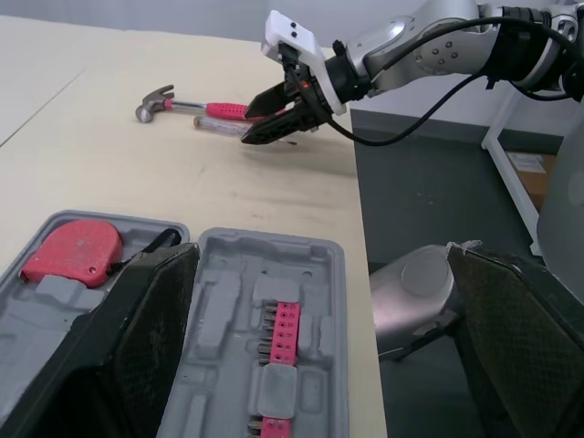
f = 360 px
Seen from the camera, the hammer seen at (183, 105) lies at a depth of 0.438 m.
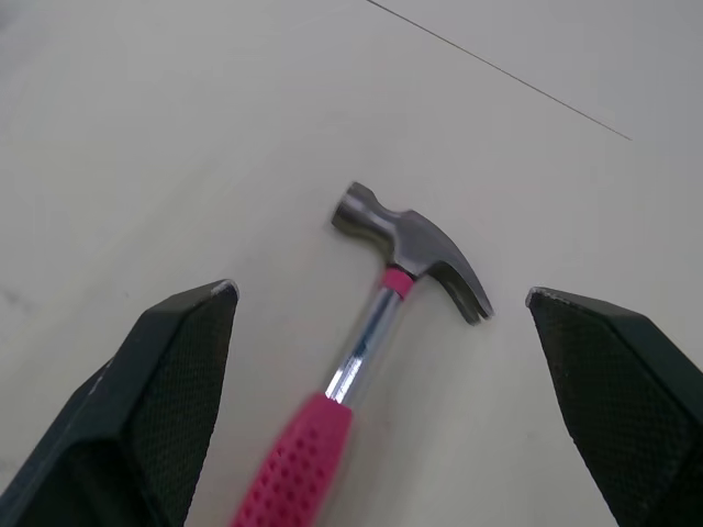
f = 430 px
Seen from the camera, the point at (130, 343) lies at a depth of 0.065 m.
